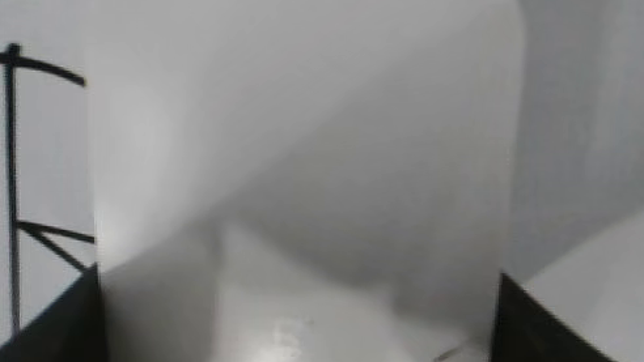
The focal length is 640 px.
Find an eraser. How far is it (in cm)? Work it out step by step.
Location: (306, 177)
Endpoints: (94, 216), (505, 216)
Size in pixels = 505 - 94 = 411 px
Actual size: about 6.0 cm
Distance = focal length * actual size / size in pixels = 640 * 6.0 / 411 = 9.3 cm
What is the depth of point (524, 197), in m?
0.12
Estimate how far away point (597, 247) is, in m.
0.12
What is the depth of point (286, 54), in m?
0.09
